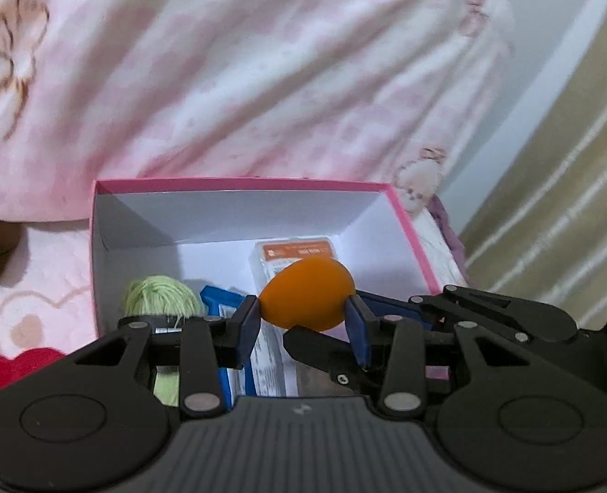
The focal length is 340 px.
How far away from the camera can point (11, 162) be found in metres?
0.17

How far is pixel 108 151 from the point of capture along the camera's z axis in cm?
21.9

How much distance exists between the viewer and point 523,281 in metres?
0.66

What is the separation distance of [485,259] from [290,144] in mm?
583

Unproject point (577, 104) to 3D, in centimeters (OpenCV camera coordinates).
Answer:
(55.9, -27.7, 47.7)

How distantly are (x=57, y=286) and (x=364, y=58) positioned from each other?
347 mm

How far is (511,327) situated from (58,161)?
30.8 centimetres

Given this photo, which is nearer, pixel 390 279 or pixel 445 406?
pixel 445 406

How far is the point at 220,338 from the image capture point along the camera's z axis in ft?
0.34

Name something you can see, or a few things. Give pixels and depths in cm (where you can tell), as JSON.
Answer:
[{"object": "open pink box", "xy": [411, 234], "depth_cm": 32.7}, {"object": "pink patterned bedspread", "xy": [45, 307], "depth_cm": 23.4}, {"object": "blue-edged packet", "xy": [224, 307], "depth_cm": 26.8}, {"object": "pink checked pillow", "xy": [251, 56], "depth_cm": 22.9}, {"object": "orange-labelled packet", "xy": [297, 255]}]

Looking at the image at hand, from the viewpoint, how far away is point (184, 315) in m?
0.23

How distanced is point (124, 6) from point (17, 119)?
0.340ft

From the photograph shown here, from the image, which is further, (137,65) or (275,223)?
(275,223)

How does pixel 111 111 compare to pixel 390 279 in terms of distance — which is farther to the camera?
pixel 390 279

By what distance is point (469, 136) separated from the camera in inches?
15.94

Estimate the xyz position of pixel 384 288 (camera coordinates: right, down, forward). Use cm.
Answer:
(8.8, 4.6, 36.1)

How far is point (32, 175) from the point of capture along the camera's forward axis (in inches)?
7.35

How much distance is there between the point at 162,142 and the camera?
241 mm
